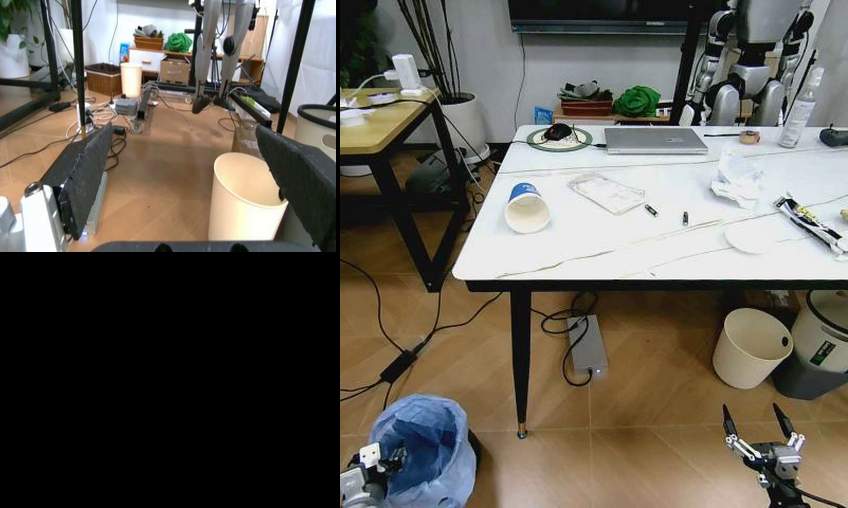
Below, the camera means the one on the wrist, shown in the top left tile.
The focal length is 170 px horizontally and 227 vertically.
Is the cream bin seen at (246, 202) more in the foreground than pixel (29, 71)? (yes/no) Yes.
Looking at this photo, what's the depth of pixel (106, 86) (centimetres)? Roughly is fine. 191 centimetres.
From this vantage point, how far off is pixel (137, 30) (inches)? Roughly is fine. 86 inches.
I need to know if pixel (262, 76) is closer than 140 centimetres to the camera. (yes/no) No.
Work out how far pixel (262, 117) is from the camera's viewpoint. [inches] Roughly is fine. 51 inches.
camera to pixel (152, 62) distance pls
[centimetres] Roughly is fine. 224 centimetres.
